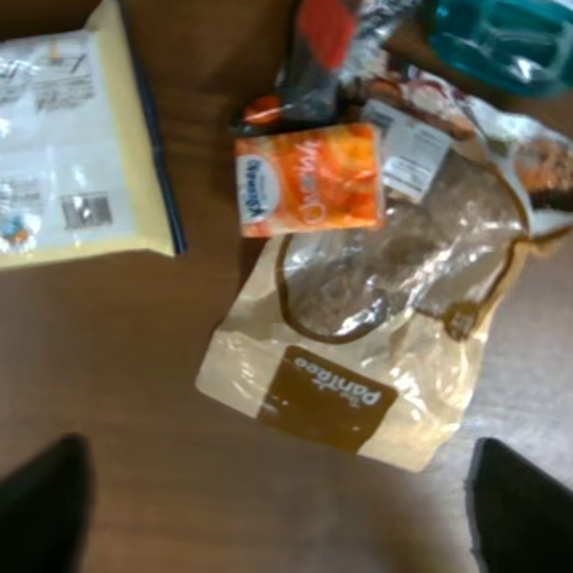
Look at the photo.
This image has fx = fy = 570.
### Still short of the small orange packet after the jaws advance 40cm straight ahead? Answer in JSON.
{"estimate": false}

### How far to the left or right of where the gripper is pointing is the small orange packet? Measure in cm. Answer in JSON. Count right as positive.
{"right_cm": 1.4}

